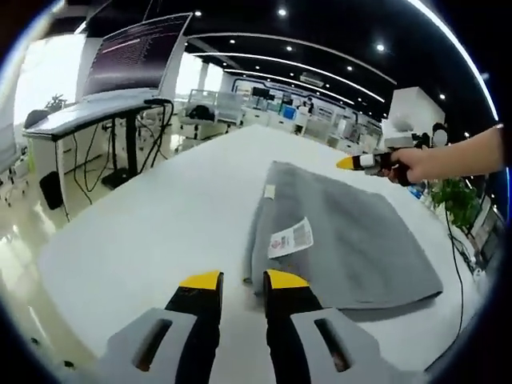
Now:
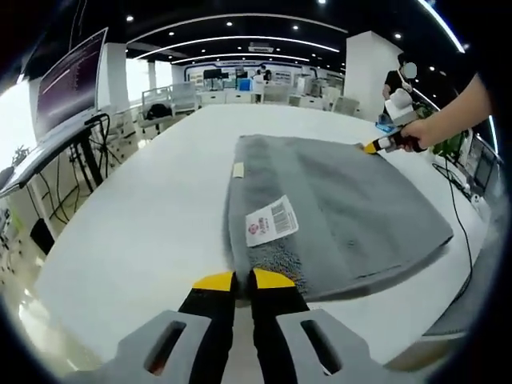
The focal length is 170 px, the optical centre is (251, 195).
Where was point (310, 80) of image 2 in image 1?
[351, 124]
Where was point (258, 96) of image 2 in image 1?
[299, 127]
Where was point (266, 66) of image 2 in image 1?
[312, 99]
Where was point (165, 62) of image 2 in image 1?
[218, 67]
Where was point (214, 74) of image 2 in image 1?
[262, 93]
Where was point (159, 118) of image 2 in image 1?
[200, 120]
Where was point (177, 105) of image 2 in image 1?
[220, 112]
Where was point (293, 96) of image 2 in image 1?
[332, 136]
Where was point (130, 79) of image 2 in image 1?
[182, 73]
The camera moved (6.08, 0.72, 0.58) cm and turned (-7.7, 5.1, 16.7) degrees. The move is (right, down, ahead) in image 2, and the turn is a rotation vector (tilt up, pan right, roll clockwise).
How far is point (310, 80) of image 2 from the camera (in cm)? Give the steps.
Match in image 1: (351, 124)
Lens distortion: too large to triangulate
Depth ≈ 282.3 cm
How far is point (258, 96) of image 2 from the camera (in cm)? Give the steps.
Match in image 1: (299, 127)
Lens distortion: too large to triangulate
Depth ≈ 251.0 cm
